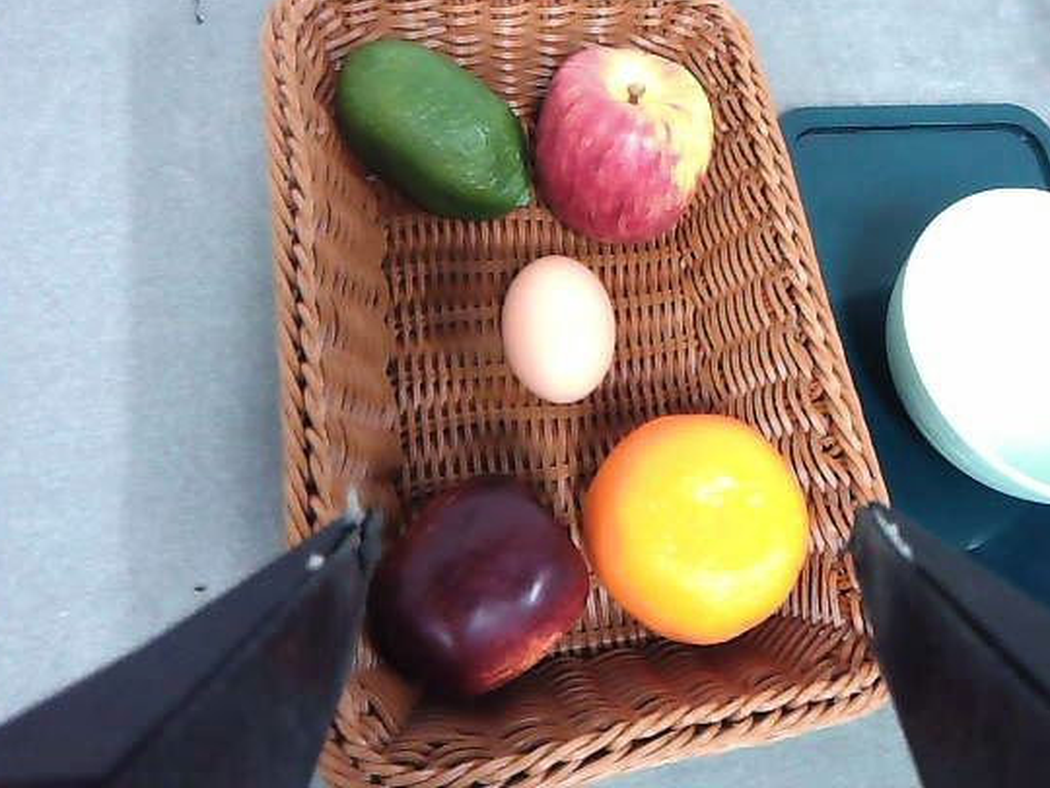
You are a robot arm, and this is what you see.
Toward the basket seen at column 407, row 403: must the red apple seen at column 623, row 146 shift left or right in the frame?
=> left
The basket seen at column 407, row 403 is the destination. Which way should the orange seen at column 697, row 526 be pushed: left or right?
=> left
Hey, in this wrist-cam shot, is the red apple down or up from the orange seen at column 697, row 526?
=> up
